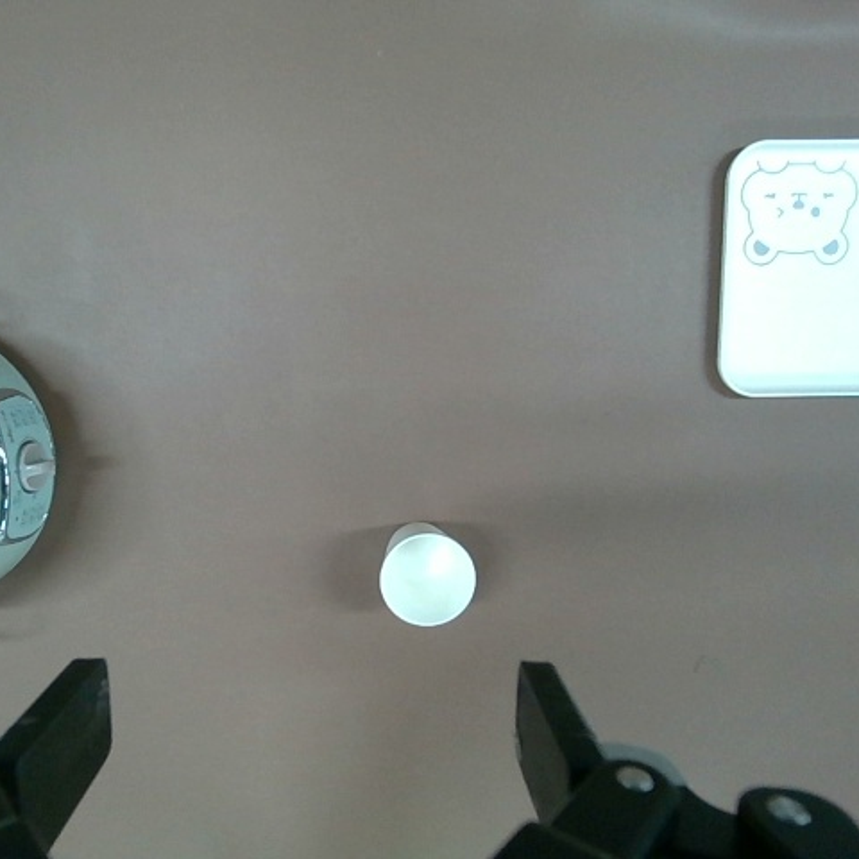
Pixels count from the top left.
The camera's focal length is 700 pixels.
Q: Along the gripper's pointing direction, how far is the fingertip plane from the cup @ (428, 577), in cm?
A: 37.8 centimetres
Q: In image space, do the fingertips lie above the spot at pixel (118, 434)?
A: no
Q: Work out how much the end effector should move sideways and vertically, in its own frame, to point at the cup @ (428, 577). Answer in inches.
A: 2.6 inches to the right, 3.2 inches down
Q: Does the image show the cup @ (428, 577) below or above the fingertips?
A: above
